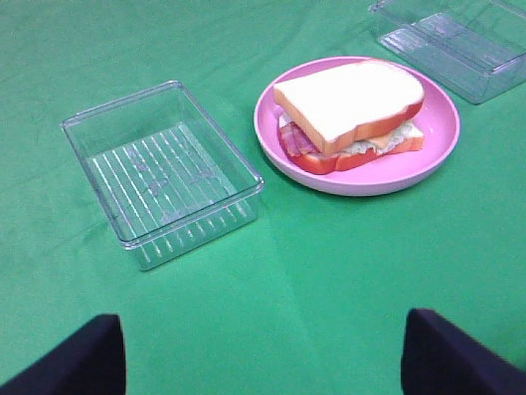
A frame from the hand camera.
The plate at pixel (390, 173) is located 40 cm from the end effector's fingertips.
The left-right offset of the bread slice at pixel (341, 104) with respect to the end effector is 9 cm right.
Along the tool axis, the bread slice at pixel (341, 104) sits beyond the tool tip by 39 cm.
